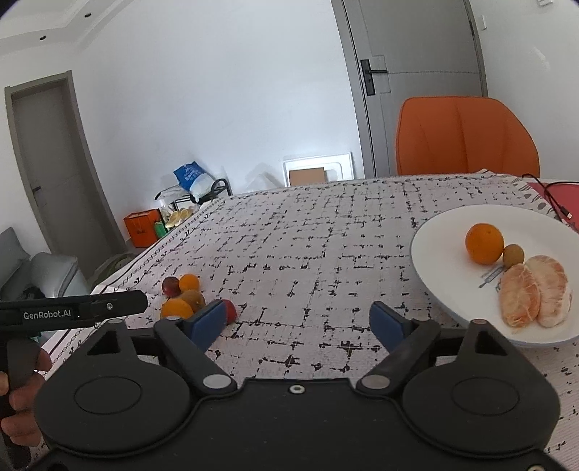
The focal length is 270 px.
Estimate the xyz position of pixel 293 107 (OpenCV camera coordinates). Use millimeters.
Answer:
(-32, -860, 1606)

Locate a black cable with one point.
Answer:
[553,202]

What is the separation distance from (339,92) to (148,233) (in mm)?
1990

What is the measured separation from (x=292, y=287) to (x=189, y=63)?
2.03 meters

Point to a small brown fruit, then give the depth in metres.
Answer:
(512,254), 0.199 metres

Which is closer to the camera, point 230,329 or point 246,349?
point 246,349

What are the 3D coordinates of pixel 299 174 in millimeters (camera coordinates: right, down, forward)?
(10, -438, 1781)

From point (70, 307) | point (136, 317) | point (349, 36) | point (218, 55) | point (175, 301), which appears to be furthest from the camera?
point (218, 55)

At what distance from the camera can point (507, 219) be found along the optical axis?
0.792 ft

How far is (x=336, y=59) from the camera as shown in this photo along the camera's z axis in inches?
54.21

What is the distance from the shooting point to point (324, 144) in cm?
168.8

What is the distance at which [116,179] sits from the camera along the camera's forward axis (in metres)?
2.25

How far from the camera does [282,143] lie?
1.75 m

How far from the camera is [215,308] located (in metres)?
0.12

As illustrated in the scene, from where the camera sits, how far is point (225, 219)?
490 millimetres

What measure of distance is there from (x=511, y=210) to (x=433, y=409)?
30.6cm

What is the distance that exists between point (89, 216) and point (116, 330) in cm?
283.3

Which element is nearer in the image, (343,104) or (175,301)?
(175,301)

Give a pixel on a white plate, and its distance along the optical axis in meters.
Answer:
[438,253], 0.237 meters

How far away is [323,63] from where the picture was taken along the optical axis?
4.623 ft

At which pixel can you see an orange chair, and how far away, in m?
(466, 136), 0.650 m
